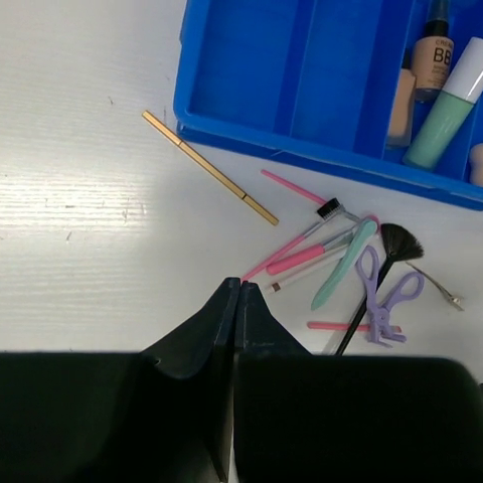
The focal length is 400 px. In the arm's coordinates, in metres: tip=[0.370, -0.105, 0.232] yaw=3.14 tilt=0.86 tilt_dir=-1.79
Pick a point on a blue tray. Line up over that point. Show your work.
Blue tray: pixel (235, 60)
Where the gripper would land: (189, 252)
Offset right in the image ≈ 0.040 m
Offset up in the image ≈ 0.172 m
Image right, in the arm's axes = (cos(yaw), sin(yaw)) = (cos(3.14), sin(3.14)) = (-1.000, 0.002)
Image up, in the arm's axes = (-sin(yaw), cos(yaw)) = (-0.002, -1.000)
Move = offset right × image right + offset up × image up = 0.040 × (-1.000, 0.002) + 0.172 × (-0.002, -1.000) = (-0.040, -0.172) m
Target = tip + move = (0.370, -0.105) + (-0.040, -0.172) = (0.330, -0.277) m
Length of the move = √((-0.040)² + (-0.172)²) = 0.177 m
Lined up to begin with (within 0.02 m)? 0.177 ≥ 0.02, so no
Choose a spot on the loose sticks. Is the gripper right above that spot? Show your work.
Loose sticks: pixel (305, 257)
Where the gripper would land: (189, 252)
Offset right in the image ≈ 0.109 m
Offset up in the image ≈ -0.005 m
Image right, in the arm's axes = (cos(yaw), sin(yaw)) = (cos(3.14), sin(3.14)) = (-1.000, 0.002)
Image up, in the arm's axes = (-sin(yaw), cos(yaw)) = (-0.002, -1.000)
Move = offset right × image right + offset up × image up = 0.109 × (-1.000, 0.002) + (-0.005) × (-0.002, -1.000) = (-0.109, 0.005) m
Target = tip + move = (0.370, -0.105) + (-0.109, 0.005) = (0.261, -0.100) m
Length of the move = √((-0.109)² + 0.005²) = 0.109 m
Lined up (within 0.02 m)? 0.109 ≥ 0.02, so no
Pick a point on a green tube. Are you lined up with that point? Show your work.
Green tube: pixel (451, 101)
Where the gripper would land: (189, 252)
Offset right in the image ≈ 0.223 m
Offset up in the image ≈ 0.136 m
Image right, in the arm's axes = (cos(yaw), sin(yaw)) = (cos(3.14), sin(3.14)) = (-1.000, 0.002)
Image up, in the arm's axes = (-sin(yaw), cos(yaw)) = (-0.002, -1.000)
Move = offset right × image right + offset up × image up = 0.223 × (-1.000, 0.002) + 0.136 × (-0.002, -1.000) = (-0.223, -0.136) m
Target = tip + move = (0.370, -0.105) + (-0.223, -0.136) = (0.147, -0.241) m
Length of the move = √((-0.223)² + (-0.136)²) = 0.261 m
Lined up (within 0.02 m)? 0.261 ≥ 0.02, so no
